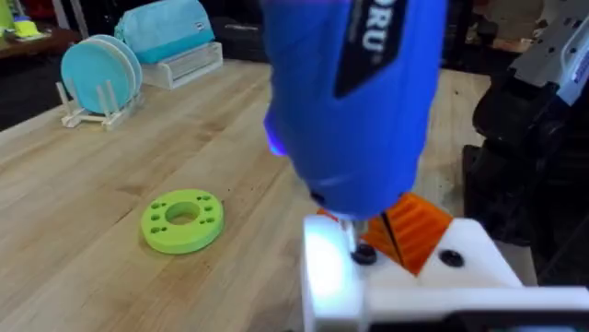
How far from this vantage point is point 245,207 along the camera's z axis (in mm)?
421

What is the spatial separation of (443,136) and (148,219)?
490 mm

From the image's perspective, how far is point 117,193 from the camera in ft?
1.428

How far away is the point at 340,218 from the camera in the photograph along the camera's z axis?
0.117m

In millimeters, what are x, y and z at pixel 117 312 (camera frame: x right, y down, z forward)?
(-159, 130, 305)

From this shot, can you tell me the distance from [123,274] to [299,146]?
30.1 cm

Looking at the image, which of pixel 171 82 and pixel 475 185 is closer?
pixel 475 185

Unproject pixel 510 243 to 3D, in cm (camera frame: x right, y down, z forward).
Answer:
(25.4, 8.7, 39.0)

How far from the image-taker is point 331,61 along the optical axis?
9.7cm

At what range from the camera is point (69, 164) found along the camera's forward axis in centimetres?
48.2

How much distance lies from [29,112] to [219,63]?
228.2 centimetres

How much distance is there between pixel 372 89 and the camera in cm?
9.9

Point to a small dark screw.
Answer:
(363, 255)

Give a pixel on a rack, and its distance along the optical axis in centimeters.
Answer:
(109,118), 56.1 centimeters

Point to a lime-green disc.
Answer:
(182, 219)

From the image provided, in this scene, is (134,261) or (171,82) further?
(171,82)

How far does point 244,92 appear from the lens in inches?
27.76

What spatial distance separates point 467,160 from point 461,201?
93mm

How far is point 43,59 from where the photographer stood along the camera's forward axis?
282.3cm

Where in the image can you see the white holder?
(414, 286)

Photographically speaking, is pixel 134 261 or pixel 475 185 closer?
pixel 134 261
